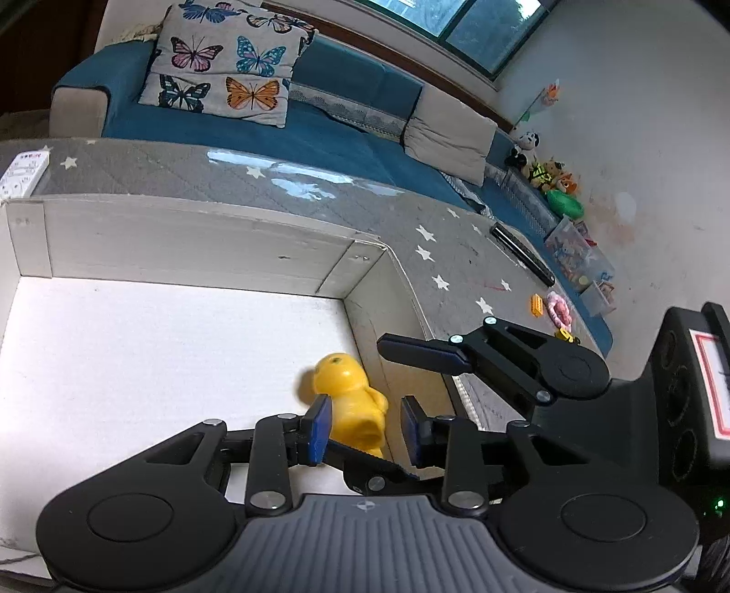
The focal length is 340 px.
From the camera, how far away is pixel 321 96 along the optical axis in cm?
144.4

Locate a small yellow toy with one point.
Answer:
(567, 336)

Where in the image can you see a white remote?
(22, 174)

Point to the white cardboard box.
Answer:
[182, 237]

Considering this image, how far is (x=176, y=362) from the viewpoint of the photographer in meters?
0.190

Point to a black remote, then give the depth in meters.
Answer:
(523, 253), 0.604 meters

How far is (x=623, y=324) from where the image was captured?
1699 millimetres

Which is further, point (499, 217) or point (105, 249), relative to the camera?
point (499, 217)

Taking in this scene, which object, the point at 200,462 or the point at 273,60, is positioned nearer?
the point at 200,462

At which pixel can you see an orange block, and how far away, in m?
(536, 304), 0.503 m

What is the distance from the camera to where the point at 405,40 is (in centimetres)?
179.1

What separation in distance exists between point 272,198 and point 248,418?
24.4 centimetres

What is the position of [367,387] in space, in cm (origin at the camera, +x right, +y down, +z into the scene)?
(0.0, 4.3, 21.5)

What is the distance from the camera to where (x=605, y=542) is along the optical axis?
0.039 metres

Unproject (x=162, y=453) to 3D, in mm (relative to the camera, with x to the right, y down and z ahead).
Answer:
(-53, 34, 71)

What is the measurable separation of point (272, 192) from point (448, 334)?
0.247m

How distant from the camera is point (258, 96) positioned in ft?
3.591

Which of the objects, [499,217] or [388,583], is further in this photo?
[499,217]

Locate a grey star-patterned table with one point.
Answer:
(447, 269)

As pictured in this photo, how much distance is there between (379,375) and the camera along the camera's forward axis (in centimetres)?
25.4

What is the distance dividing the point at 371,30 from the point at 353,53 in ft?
2.267

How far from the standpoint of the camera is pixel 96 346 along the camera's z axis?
0.162m

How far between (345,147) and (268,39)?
615 millimetres
